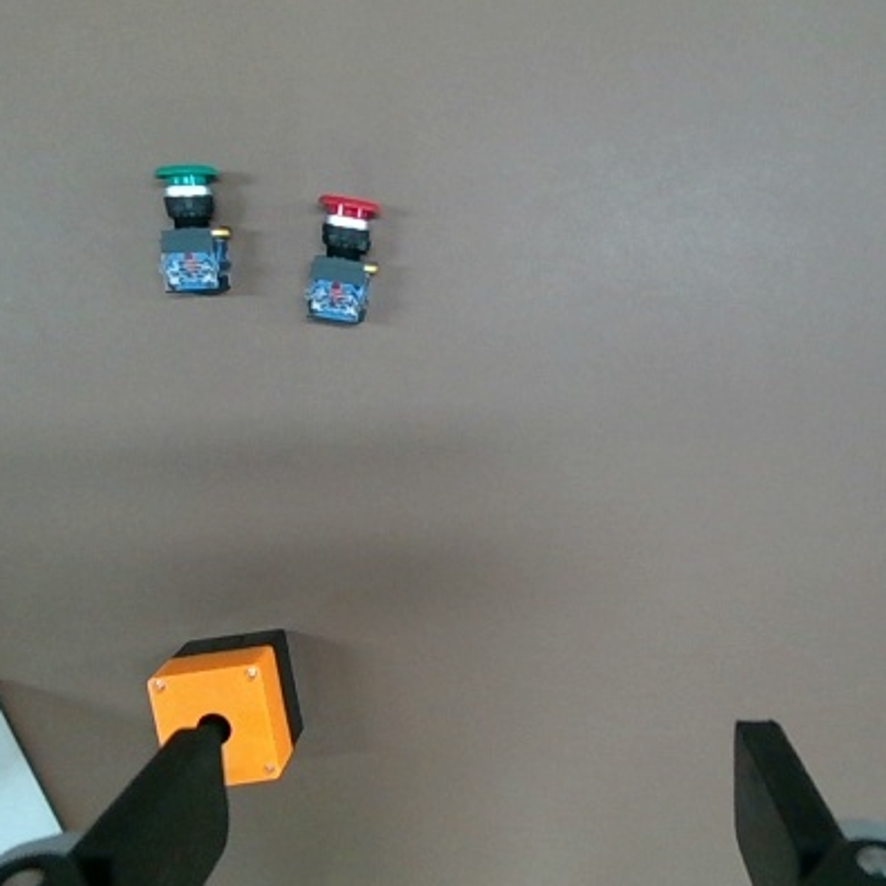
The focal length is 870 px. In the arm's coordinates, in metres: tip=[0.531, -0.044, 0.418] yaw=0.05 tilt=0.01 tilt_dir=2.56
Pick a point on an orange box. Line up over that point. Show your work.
Orange box: pixel (231, 683)
Going straight down, the gripper lands at: (519, 441)
Error right in the picture: about -0.183 m
Error up in the picture: about -0.143 m
Picture right, in the arm's axes = (cos(yaw), sin(yaw)) = (cos(0.05), sin(0.05)) = (0.999, 0.050)
Picture up, in the arm's axes = (-sin(yaw), cos(yaw)) = (-0.050, 0.999)
Move = error right * picture right + error up * picture up = -0.183 * (0.999, 0.050) + (-0.143) * (-0.050, 0.999) = (-0.176, -0.152) m
Goal = tip + move = (0.531, -0.044) + (-0.176, -0.152) = (0.355, -0.196) m
Distance to move = sqrt((-0.176)^2 + (-0.152)^2) = 0.233 m
Already lined up (within 0.02 m)? 0.233 >= 0.02, so no
